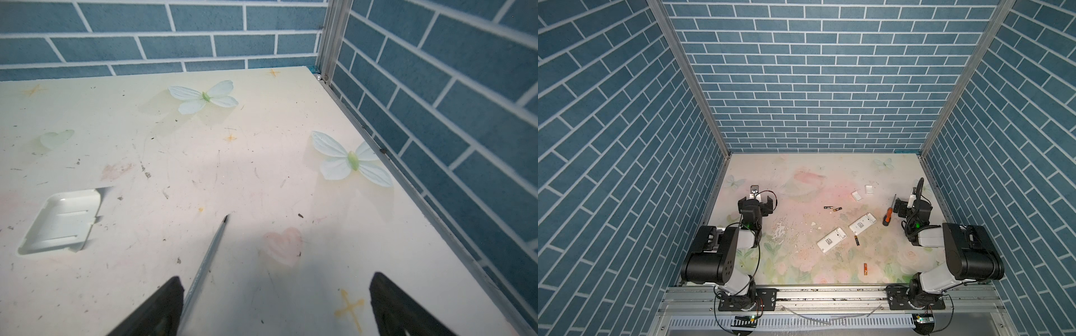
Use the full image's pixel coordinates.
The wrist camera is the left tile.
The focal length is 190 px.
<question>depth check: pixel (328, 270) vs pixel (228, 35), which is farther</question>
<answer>Pixel (228, 35)</answer>
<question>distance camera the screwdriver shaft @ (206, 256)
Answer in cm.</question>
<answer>Roughly 16.0 cm</answer>
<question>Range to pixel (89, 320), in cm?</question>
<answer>Roughly 13.0 cm</answer>
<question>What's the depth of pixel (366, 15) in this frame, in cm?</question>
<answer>Roughly 32.0 cm</answer>
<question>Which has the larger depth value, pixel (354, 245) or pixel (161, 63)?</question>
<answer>Pixel (161, 63)</answer>
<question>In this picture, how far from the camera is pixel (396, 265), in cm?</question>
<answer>Roughly 16.9 cm</answer>
